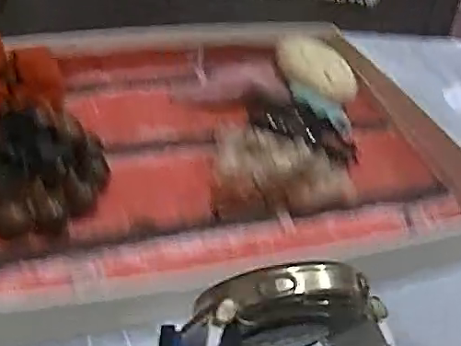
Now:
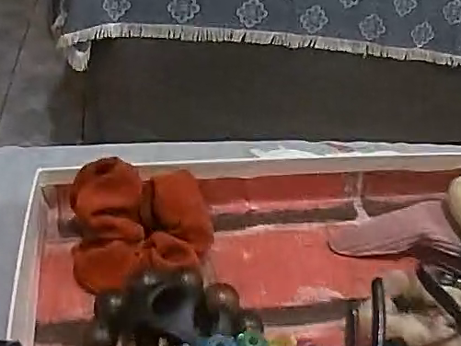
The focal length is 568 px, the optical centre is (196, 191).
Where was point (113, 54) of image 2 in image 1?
[8, 4]
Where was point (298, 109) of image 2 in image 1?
hidden
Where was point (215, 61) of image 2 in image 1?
[106, 4]
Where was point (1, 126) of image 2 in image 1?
out of view
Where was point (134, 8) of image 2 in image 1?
out of view
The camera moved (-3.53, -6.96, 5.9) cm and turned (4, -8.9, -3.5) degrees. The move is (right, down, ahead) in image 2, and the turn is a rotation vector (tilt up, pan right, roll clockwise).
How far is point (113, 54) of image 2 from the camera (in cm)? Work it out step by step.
Same point in image 1: (8, 4)
Lens distortion: too large to triangulate
Estimated depth ≈ 146.7 cm
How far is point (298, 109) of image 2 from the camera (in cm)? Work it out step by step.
Same point in image 1: hidden, so can't triangulate
Estimated depth ≈ 166.5 cm
